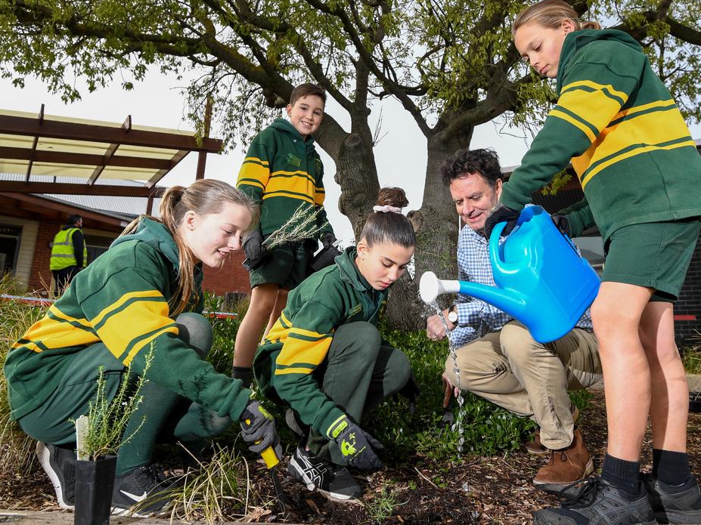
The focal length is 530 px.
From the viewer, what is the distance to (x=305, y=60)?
6863mm

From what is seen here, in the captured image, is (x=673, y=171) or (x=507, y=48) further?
(x=507, y=48)

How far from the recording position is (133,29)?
632 cm

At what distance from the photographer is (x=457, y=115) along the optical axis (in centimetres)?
637

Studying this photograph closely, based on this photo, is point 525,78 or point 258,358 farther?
point 525,78

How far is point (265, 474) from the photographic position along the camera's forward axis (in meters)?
2.11

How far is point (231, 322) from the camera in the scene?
4.98m

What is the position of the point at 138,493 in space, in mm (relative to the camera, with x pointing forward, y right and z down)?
(1707, -656, 720)

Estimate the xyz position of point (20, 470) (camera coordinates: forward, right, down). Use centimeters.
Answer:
(229, -134, 86)

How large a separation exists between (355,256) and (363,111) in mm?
5035

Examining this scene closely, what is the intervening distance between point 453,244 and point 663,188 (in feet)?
13.8

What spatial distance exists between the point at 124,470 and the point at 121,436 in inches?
4.8

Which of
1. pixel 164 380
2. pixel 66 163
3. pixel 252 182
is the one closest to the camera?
pixel 164 380

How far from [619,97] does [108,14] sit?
587 centimetres

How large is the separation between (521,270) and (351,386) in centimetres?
82

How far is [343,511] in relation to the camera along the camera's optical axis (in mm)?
1849

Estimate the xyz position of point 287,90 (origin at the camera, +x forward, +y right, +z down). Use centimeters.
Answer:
(697, -80, -224)

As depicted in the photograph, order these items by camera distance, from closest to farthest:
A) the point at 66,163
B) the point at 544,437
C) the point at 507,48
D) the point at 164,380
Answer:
the point at 164,380 → the point at 544,437 → the point at 507,48 → the point at 66,163

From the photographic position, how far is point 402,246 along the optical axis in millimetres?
2288

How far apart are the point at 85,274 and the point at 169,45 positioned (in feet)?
19.0

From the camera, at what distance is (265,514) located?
1.76 m

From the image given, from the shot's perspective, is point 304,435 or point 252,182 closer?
point 304,435

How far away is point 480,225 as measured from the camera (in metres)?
2.62
